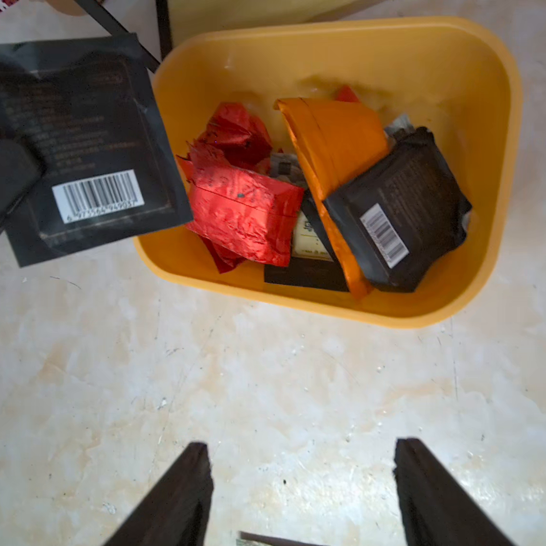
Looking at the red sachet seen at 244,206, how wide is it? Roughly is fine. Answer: Approximately 7 centimeters.
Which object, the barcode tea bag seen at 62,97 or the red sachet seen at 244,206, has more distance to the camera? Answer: It would be the red sachet.
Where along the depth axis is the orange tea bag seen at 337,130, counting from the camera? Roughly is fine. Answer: Somewhere near 21 centimeters.
